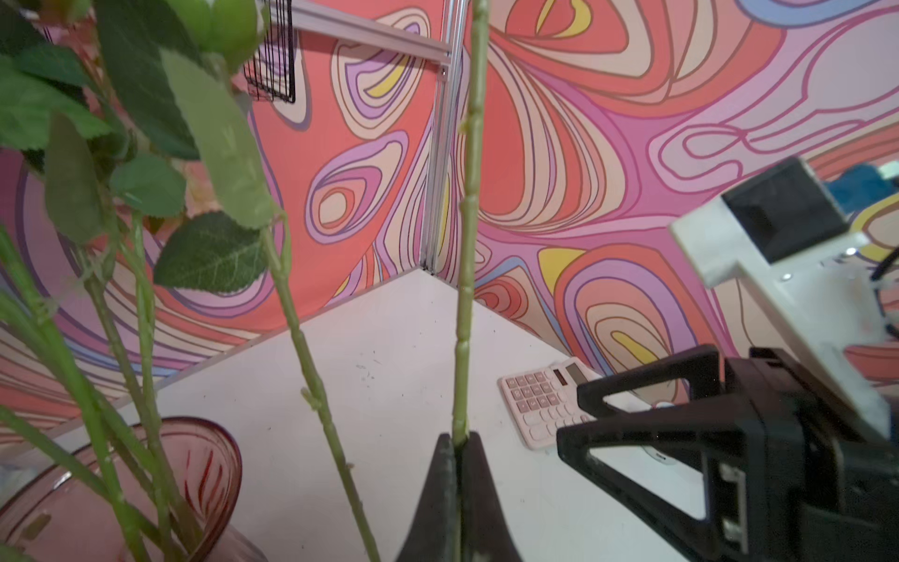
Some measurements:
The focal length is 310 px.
Input: State whether the pink calculator appears left or right of the gripper.
Output: right
Input: I'd like to know the vertical offset, gripper frame, from my fingers' line to the leaf located at (213, 252). I need it in m.
Output: 0.045 metres up
Input: You're trying to reach the leaf located at (213, 252). Move left or right?
Output: left
Input: How far ahead of your fingertips is the pink calculator, counting only the way the gripper faces? I need it in m.
Output: 0.306 metres
